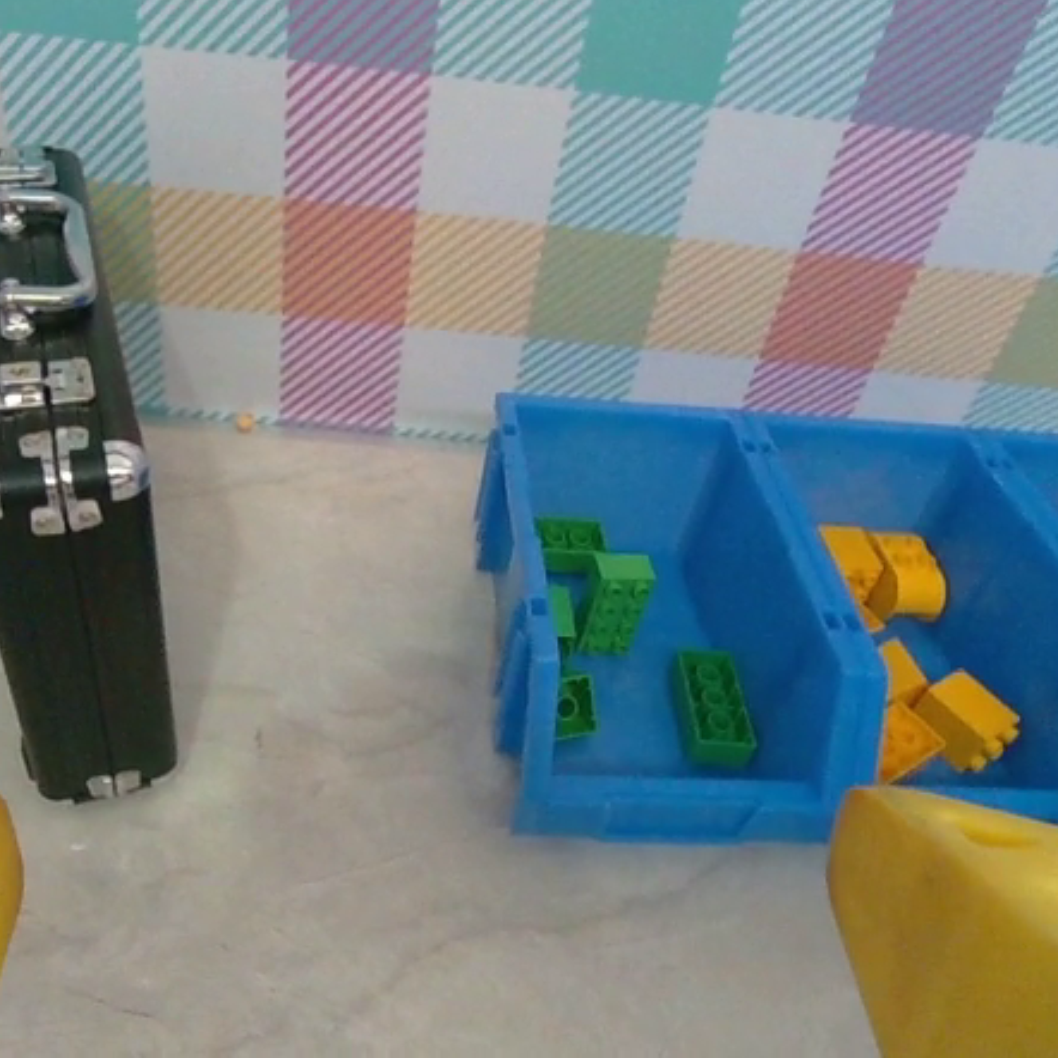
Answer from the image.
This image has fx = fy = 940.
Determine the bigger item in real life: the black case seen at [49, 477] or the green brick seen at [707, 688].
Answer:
the black case
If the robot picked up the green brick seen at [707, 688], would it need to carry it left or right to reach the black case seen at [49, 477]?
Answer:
left
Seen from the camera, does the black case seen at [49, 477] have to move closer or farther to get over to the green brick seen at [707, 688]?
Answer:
farther
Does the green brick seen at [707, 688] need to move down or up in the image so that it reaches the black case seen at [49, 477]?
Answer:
up
